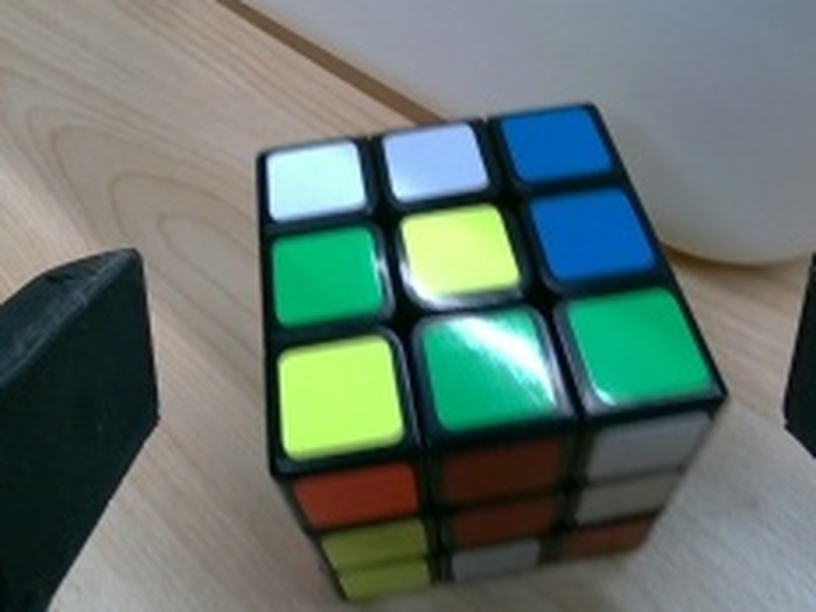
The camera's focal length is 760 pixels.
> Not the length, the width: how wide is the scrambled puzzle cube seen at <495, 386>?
5.4 cm
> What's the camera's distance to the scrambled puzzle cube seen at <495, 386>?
9.4 cm
